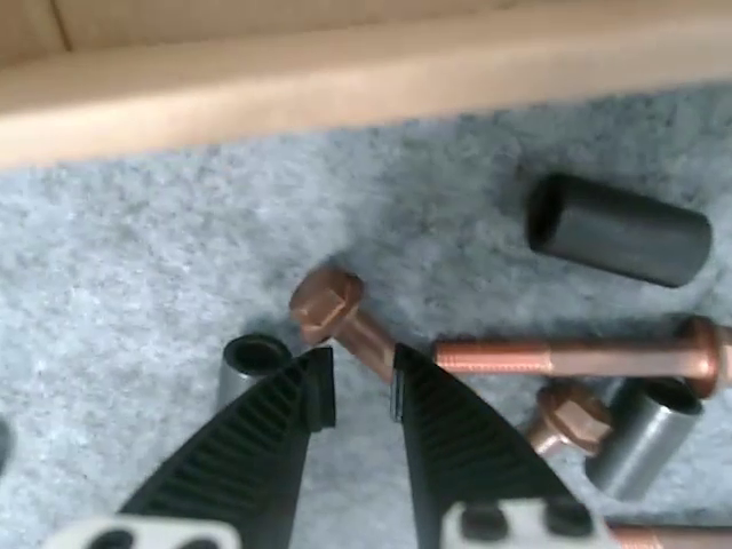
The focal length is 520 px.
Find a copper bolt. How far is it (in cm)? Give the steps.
Location: (324, 303)
Edge pixels: (294, 291), (391, 338)
Size in pixels = √((391 − 294)² + (338 − 291)²) = 108 px
Actual size ≈ 2.7 cm
Distance = focal length × actual size ÷ size in pixels = 520 × 2.7 ÷ 108 = 13.0 cm
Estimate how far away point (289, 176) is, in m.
0.12
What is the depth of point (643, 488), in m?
0.14
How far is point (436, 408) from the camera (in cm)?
9.7
